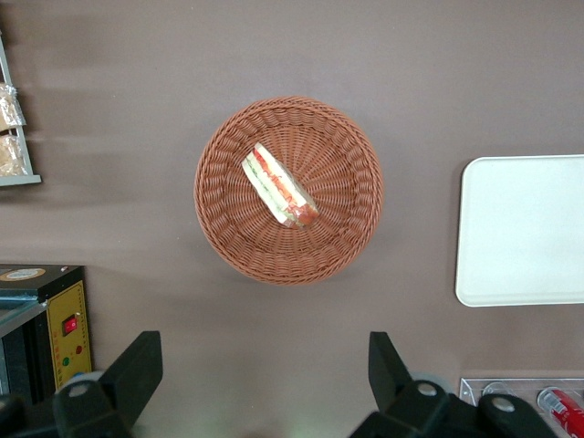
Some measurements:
Are the gripper and the round reddish-brown wicker basket at (220, 220) aligned to within 5 centimeters? Write 1 for yes and 0 for no. Answer: 0
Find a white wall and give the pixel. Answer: No white wall in view, so I can't say.
Do you see a sandwich anywhere? Write 1 for yes and 0 for no. Answer: 1
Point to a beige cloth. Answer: I can't see the beige cloth here.
